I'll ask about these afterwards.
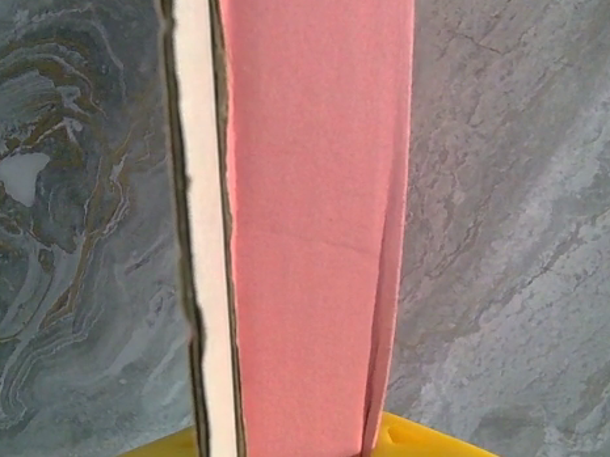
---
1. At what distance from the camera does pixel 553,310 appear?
Around 20.1 centimetres.
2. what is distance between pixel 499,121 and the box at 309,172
Somewhere around 14.9 centimetres.
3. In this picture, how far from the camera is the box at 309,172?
The camera is 6.4 centimetres from the box at 309,172.
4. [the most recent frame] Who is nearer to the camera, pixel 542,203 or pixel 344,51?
Should be pixel 344,51.
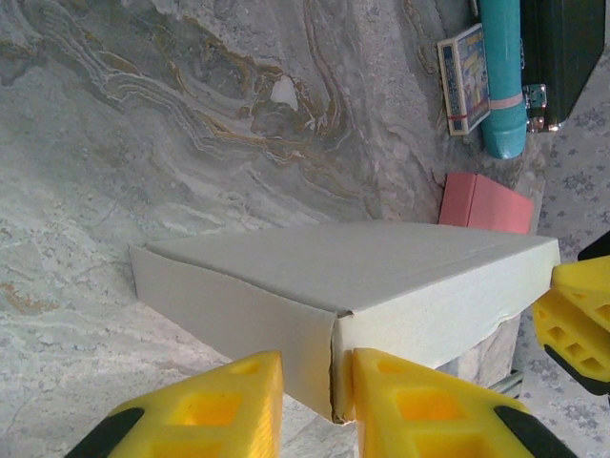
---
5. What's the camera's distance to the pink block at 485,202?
Around 38.6 centimetres.
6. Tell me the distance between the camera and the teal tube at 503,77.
Close to 36.8 centimetres.
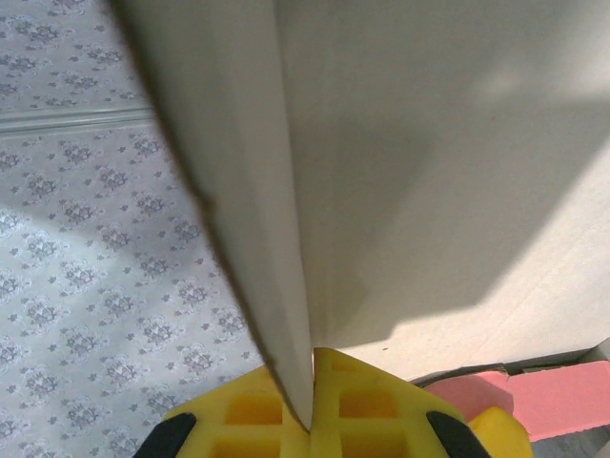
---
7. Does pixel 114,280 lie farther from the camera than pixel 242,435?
yes
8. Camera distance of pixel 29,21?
The camera is 49.4 centimetres from pixel 29,21.
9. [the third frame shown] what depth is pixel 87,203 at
Somewhere near 68.4 centimetres.
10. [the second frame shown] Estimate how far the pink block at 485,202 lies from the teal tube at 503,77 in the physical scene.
~12.5 centimetres
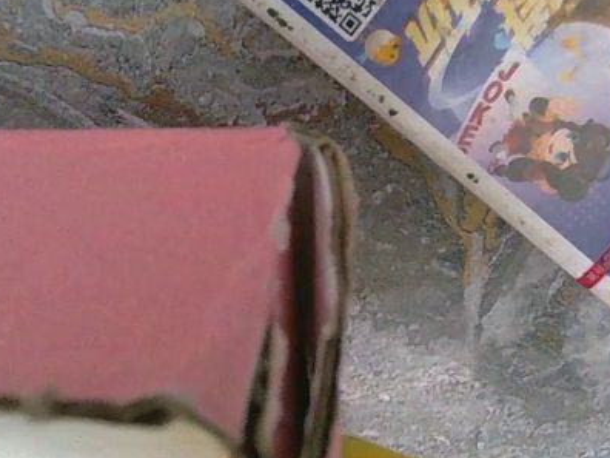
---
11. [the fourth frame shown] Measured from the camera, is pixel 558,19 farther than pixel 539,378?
no
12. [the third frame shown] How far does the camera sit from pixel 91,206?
Looks like 68.3 centimetres.
